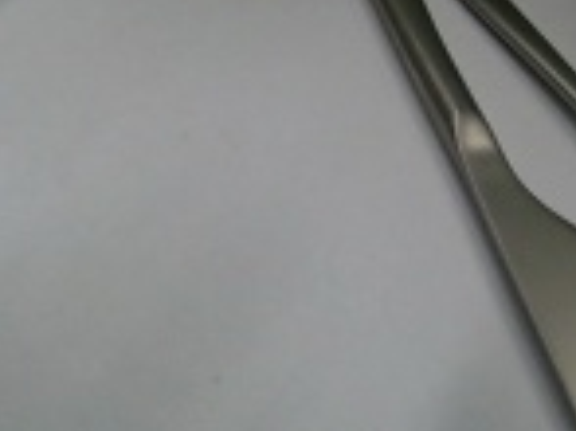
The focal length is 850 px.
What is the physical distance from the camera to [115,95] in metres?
0.197

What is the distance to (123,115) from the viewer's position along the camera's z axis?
19.3 cm

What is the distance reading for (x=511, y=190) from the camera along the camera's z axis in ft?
0.613

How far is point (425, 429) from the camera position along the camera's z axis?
15.4 cm

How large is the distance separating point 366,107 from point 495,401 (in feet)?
0.257

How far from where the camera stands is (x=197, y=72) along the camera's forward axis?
20.5cm

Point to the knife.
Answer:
(542, 256)

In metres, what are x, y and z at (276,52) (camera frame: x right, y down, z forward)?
(-0.003, -0.041, 0.213)

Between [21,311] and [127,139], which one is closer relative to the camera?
[21,311]

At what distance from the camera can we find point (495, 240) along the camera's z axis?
0.584 feet

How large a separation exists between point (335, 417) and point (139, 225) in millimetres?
56

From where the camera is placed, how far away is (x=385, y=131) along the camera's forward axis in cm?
20.0

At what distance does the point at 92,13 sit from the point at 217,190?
0.065 metres

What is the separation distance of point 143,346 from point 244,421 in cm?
2.3

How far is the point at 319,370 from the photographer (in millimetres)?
159

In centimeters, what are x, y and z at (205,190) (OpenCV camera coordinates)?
(-1.8, -0.6, 18.2)

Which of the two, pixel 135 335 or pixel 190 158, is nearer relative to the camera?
pixel 135 335
